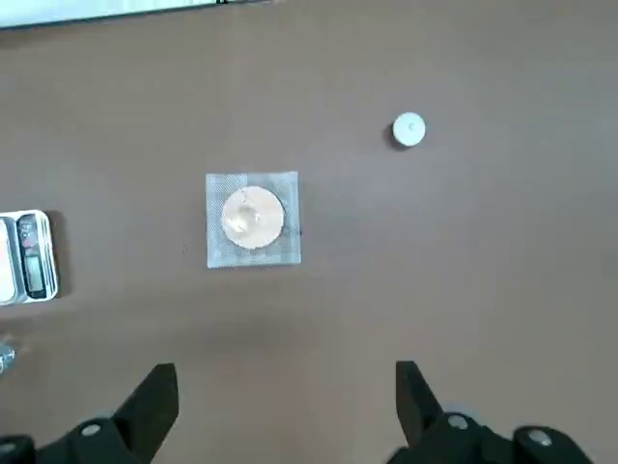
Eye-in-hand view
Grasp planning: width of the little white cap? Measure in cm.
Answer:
5.4
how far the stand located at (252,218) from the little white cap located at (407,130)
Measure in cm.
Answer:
29.4
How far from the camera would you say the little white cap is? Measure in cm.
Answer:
59.9
